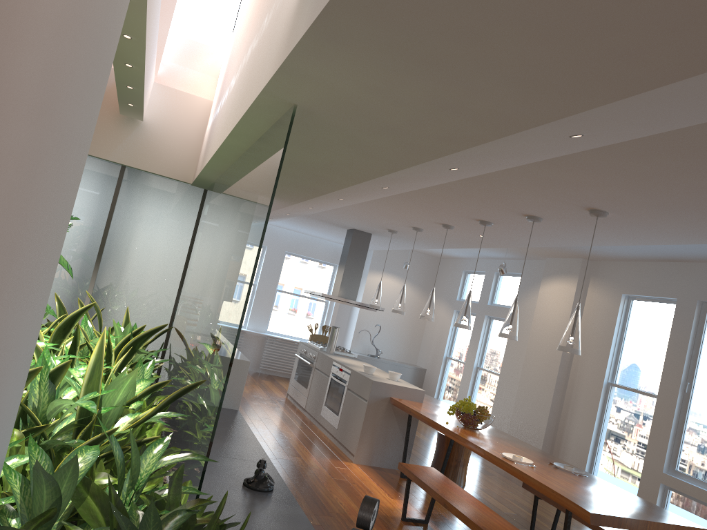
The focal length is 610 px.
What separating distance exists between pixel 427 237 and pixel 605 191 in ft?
12.7

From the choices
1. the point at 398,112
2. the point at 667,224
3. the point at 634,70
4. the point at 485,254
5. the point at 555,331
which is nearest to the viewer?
the point at 634,70

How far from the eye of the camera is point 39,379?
254 centimetres

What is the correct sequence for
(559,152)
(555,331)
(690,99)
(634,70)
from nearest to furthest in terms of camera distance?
1. (634,70)
2. (690,99)
3. (559,152)
4. (555,331)

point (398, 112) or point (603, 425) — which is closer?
point (398, 112)

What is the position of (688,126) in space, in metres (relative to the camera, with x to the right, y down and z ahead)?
(1.36, -0.56, 2.48)

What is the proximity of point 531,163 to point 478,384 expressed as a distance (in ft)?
20.4

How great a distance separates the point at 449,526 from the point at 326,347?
3.45 meters

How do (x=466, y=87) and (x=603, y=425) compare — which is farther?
(x=603, y=425)

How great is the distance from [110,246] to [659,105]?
4.94 m

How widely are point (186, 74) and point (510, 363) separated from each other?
555 centimetres

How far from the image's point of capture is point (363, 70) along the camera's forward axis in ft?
6.61

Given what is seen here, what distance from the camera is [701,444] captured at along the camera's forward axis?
18.4 feet

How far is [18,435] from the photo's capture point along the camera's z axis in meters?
2.28

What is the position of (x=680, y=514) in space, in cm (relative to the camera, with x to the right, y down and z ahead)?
(300, 229, 562)

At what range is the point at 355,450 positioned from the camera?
238 inches

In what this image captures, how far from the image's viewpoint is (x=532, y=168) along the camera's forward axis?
3.56 metres

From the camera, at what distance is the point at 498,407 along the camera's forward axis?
8.43 meters

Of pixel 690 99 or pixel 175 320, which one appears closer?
pixel 690 99

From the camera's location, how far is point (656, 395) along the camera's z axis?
616cm

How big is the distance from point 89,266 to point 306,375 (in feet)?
11.2

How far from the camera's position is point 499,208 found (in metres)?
4.87

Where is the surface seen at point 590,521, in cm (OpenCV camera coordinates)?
(130, 141, 337)
